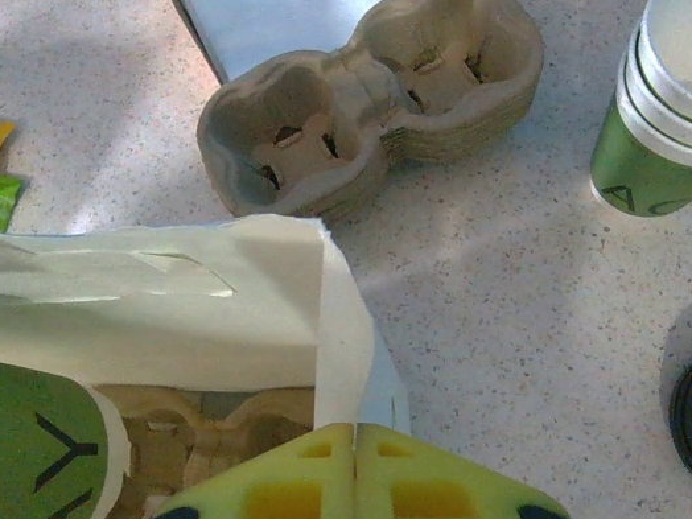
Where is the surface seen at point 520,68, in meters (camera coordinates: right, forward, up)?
(0.104, 0.305, 0.114)

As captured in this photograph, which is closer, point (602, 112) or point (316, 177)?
point (316, 177)

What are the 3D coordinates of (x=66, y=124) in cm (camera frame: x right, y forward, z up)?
(-24.3, 44.8, 11.7)

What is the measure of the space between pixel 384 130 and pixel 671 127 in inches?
5.67

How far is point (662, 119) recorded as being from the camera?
23.3 centimetres

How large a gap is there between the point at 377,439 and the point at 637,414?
28.4 cm

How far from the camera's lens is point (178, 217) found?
39.9cm

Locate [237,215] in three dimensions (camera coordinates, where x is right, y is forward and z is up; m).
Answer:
(-0.064, 0.304, 0.026)

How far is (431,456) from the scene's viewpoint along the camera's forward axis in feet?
0.25

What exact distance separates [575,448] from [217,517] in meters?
0.30

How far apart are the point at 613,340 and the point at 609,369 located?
1.8cm

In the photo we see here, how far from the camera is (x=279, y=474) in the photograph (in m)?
0.07

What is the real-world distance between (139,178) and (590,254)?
1.123 feet

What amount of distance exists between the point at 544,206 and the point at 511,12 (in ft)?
0.41

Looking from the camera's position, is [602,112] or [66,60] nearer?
[602,112]

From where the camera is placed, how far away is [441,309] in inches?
13.47

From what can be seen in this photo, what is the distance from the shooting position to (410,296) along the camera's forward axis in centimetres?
34.9

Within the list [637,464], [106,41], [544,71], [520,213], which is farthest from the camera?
[106,41]

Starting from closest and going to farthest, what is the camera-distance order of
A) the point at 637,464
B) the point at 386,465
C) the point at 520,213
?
1. the point at 386,465
2. the point at 637,464
3. the point at 520,213

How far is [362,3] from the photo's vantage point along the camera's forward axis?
38.6cm

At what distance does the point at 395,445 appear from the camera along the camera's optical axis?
81 mm

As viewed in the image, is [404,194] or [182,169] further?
[182,169]

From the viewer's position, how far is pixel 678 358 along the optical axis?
0.31 meters
